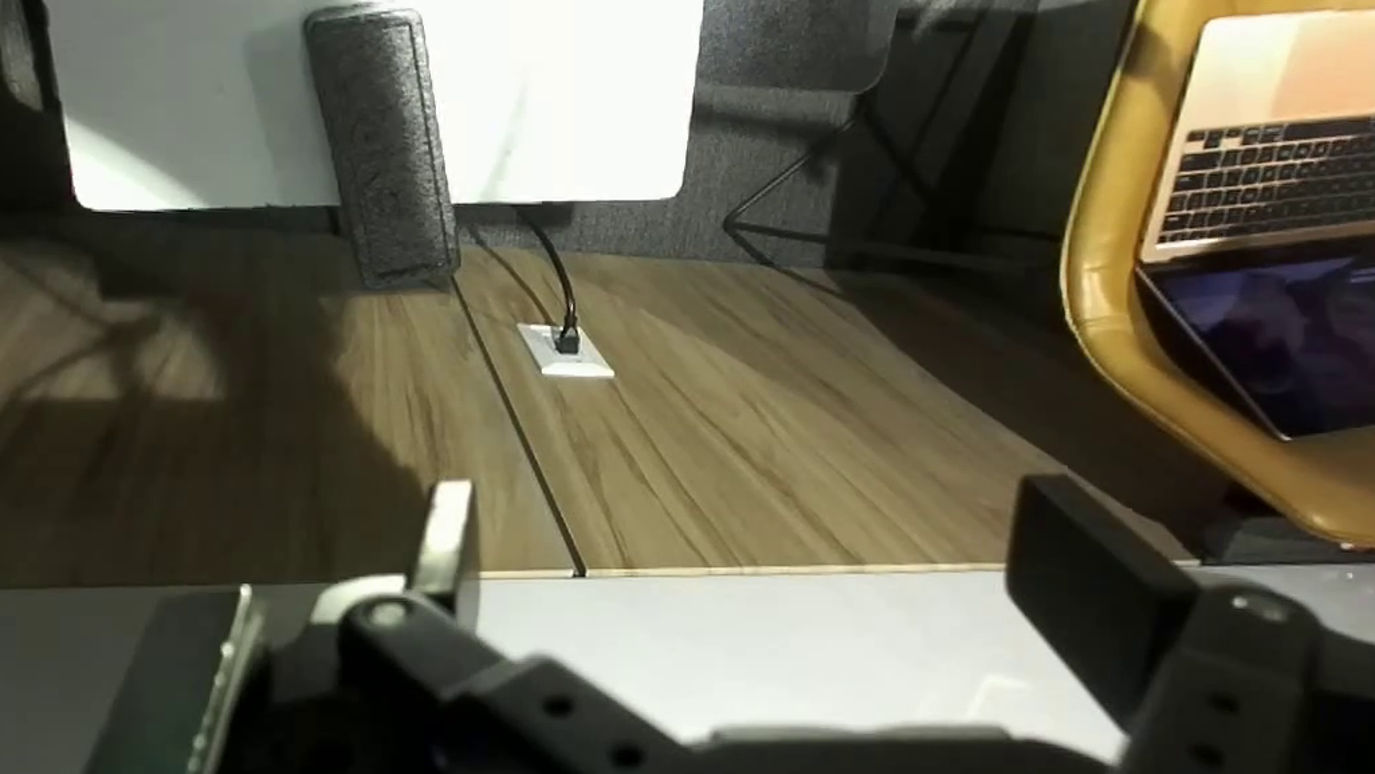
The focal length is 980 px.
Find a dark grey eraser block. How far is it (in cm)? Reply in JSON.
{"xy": [382, 144], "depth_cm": 45.5}
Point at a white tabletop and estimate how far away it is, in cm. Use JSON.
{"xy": [588, 75], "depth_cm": 47.9}
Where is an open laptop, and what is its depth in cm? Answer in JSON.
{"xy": [1299, 184], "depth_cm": 77.2}
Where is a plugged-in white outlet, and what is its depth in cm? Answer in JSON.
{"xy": [574, 358], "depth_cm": 114.5}
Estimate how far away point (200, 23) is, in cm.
43.3
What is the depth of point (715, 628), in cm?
70.9
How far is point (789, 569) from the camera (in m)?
0.791
